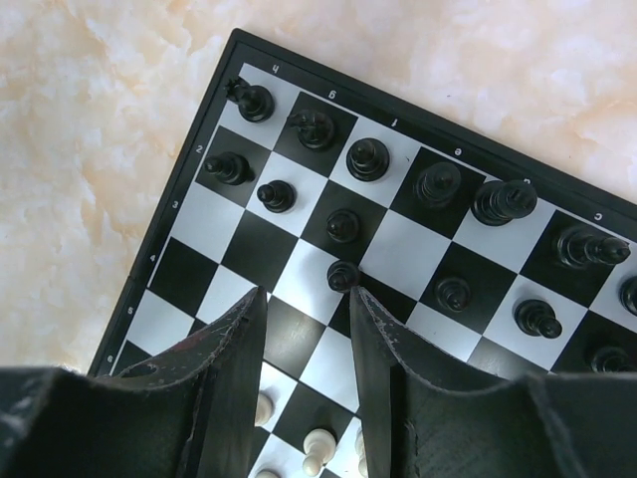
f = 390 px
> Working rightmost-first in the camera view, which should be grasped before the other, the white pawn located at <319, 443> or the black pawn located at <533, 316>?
the black pawn
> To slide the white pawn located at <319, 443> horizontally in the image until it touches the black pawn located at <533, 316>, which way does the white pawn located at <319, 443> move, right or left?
right
